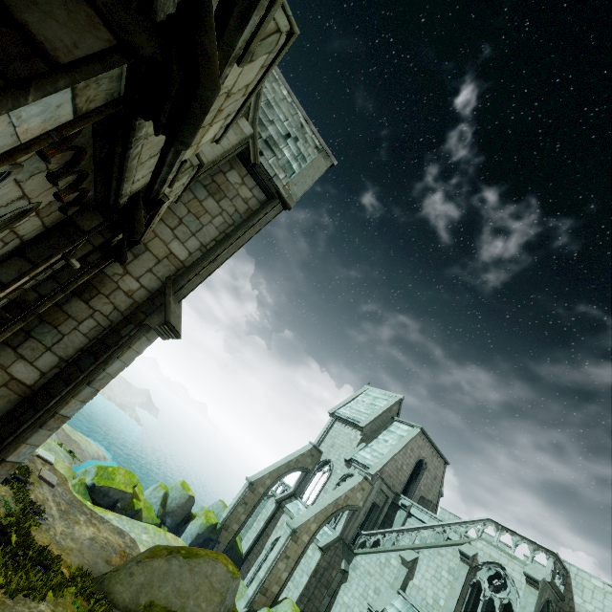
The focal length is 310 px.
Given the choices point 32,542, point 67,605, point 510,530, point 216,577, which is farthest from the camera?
point 510,530

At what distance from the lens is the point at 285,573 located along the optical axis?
66.8 ft

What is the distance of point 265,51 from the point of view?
315 centimetres

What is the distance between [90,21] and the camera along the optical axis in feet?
4.77

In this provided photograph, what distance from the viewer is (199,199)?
9.29 m

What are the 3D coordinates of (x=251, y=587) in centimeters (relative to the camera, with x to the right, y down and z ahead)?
(-343, 1789, 1944)

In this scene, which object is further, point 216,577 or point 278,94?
point 216,577

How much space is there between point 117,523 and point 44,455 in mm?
5815

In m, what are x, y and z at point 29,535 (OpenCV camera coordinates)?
(-10.79, 8.92, 11.92)

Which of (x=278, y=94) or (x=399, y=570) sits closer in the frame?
(x=278, y=94)

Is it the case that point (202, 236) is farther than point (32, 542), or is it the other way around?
point (32, 542)

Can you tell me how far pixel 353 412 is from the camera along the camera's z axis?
32.4m

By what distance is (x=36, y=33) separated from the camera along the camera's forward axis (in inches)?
52.6

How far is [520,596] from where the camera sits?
16.2 metres

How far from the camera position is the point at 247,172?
401 inches

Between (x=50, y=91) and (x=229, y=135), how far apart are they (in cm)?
897

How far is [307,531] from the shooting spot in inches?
842

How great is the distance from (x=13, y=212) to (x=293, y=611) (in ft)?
83.0

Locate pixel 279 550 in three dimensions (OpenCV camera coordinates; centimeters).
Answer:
(-174, 1617, 2025)

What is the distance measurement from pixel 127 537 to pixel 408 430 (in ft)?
76.3

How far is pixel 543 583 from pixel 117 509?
24.8 m

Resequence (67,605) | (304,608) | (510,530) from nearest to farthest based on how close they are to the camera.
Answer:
(67,605) < (510,530) < (304,608)

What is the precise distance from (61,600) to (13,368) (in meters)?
8.92
